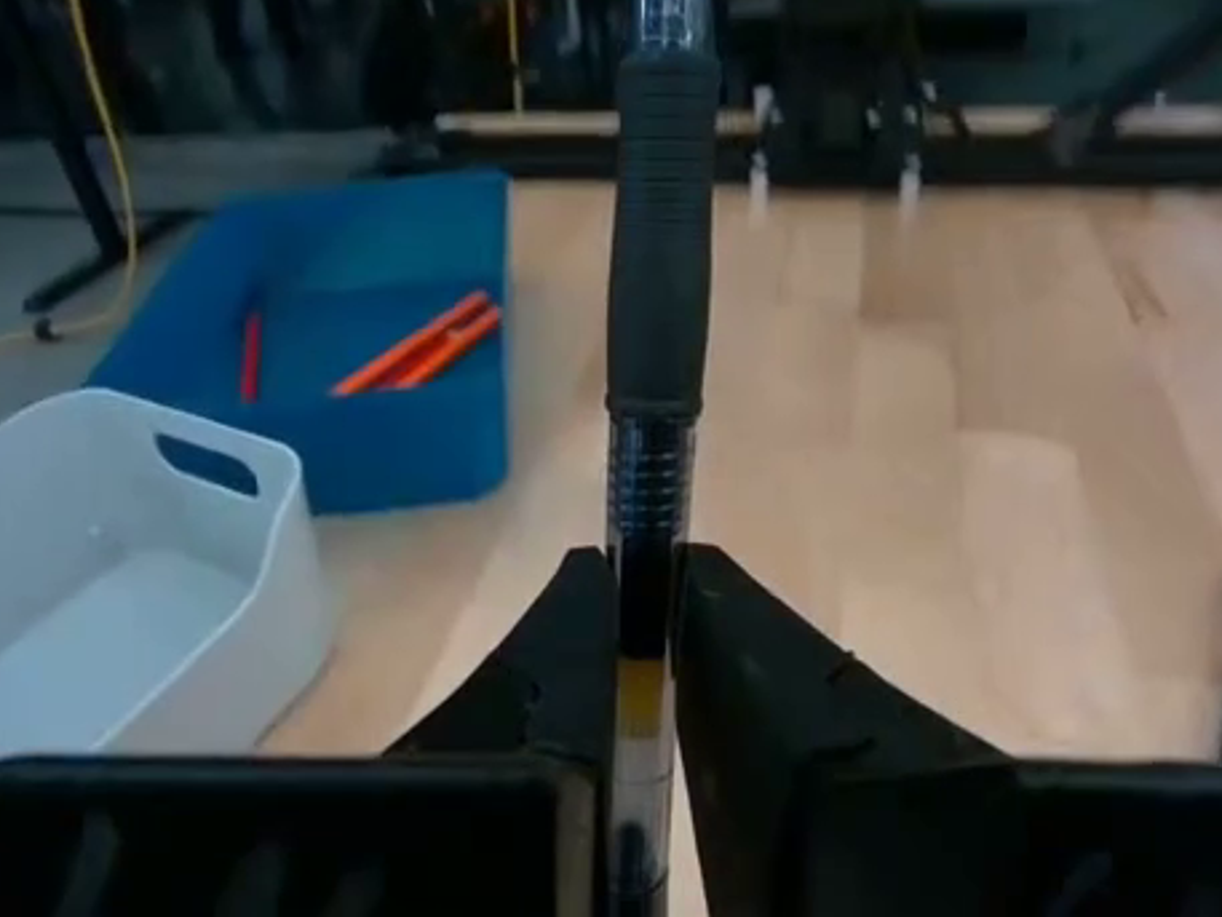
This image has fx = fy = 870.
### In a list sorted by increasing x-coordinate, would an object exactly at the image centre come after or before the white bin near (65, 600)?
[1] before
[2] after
[2]

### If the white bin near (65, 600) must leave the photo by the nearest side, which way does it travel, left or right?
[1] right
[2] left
[2]

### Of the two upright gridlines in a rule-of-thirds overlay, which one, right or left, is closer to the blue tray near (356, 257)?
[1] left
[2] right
[1]

